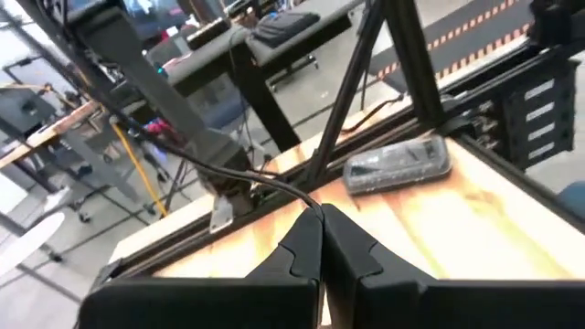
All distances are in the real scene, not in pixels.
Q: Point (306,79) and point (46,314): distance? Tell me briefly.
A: Roughly 293.8 cm in a straight line.
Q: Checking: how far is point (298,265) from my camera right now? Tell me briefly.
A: Looks like 6.2 cm.
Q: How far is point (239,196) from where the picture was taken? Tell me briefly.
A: 53.3 cm, roughly.
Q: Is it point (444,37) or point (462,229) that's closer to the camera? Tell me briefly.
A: Point (462,229) is in front.
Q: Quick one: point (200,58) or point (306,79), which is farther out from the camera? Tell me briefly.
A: That's point (306,79).
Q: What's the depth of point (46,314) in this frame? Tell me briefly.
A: It's 211.6 cm away.
